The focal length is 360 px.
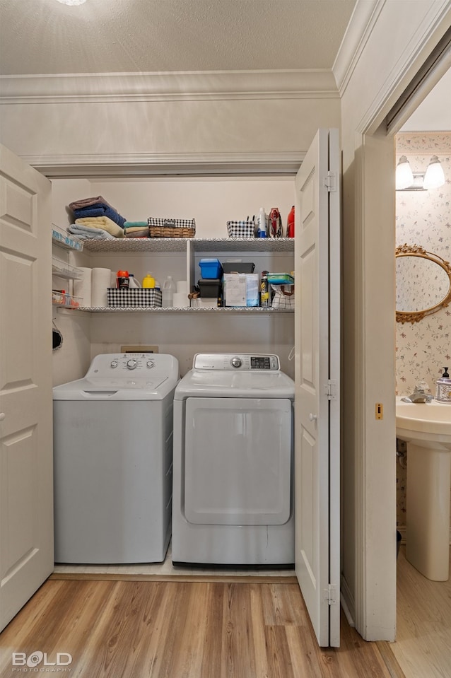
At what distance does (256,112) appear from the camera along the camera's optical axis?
1.79m

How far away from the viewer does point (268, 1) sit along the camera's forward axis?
1378 mm

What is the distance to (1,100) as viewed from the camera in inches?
72.1

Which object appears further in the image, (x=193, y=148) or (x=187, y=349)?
(x=187, y=349)

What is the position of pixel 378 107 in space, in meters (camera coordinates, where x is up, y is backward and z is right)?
(0.83, -1.30, 0.55)

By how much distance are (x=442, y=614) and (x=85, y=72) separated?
3.02 m

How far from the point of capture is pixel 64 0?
134cm

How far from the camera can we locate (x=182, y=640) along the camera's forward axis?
58.4 inches

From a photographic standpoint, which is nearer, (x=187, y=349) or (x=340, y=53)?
(x=340, y=53)

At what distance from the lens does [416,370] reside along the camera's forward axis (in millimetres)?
2174

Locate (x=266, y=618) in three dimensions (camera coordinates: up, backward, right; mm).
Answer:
(-1229, -1595, 178)

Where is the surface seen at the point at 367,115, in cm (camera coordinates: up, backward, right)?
(85, -139, 54)

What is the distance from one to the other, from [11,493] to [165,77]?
2061 millimetres

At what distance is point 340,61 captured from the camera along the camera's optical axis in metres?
1.64

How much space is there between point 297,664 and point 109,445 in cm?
123

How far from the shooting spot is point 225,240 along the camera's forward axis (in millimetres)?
2444

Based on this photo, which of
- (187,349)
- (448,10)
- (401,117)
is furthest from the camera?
(187,349)

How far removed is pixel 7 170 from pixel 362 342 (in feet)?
5.43

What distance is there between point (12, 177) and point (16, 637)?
6.29ft

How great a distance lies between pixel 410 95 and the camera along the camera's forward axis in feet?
4.02

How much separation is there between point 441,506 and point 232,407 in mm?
1152

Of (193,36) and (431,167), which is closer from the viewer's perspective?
(193,36)

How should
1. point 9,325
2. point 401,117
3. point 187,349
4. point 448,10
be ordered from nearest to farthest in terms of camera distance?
point 448,10 → point 401,117 → point 9,325 → point 187,349
